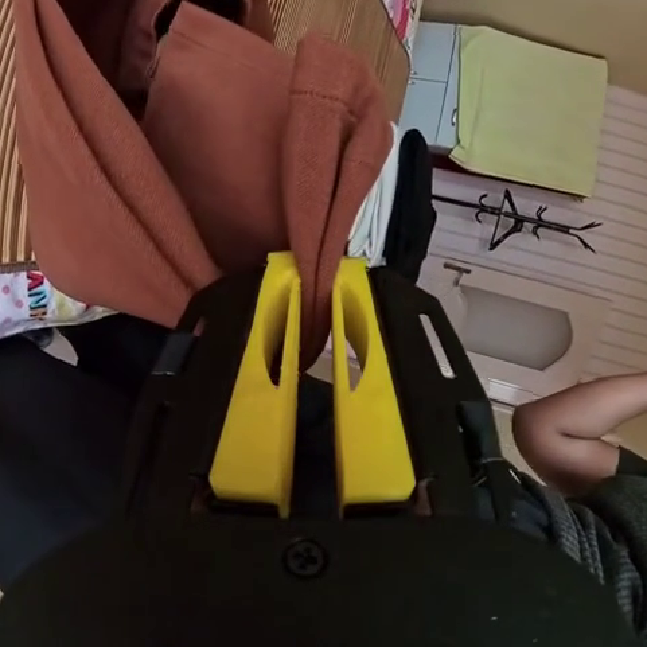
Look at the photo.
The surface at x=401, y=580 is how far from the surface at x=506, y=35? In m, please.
2.899 m.

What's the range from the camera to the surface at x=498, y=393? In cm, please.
288.8 cm.

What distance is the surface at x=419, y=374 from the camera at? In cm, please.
8.6 cm.

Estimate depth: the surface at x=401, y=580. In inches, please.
2.0 in.

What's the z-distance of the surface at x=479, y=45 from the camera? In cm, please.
192.0 cm.

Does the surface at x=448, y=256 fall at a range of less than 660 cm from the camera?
Yes.

